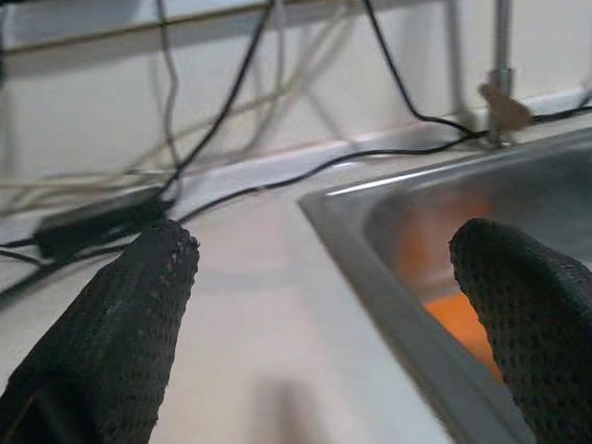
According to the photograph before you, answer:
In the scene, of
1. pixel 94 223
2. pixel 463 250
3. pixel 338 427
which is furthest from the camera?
pixel 94 223

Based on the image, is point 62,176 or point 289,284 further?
point 62,176

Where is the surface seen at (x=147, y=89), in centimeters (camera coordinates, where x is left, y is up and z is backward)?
(16.9, 15.1, -47.4)

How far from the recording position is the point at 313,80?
50.6 cm

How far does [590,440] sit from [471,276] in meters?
0.039

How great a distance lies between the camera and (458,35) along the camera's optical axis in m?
0.519

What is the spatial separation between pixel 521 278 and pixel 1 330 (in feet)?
1.230

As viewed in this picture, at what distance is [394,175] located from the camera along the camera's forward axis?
0.474 metres

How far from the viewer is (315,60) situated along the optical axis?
49.7cm

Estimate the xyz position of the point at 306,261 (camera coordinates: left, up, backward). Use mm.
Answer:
(-9, -33, -346)

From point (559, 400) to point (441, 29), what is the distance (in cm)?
53.6

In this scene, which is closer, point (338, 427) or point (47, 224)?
point (338, 427)

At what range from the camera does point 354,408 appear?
20.2 centimetres

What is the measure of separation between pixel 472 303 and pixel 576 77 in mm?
628

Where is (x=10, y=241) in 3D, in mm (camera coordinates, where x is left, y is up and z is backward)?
(320, -22, -469)

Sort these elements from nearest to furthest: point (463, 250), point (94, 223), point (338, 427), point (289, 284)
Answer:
point (463, 250) → point (338, 427) → point (289, 284) → point (94, 223)

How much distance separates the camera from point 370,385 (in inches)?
8.38

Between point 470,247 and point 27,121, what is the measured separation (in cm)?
51.7

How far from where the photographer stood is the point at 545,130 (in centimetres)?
53.5

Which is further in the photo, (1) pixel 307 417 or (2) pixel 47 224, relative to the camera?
(2) pixel 47 224

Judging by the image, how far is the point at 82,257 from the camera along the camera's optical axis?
1.364ft

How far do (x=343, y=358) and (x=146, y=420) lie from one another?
0.579 ft

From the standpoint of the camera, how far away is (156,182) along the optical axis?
0.491 m
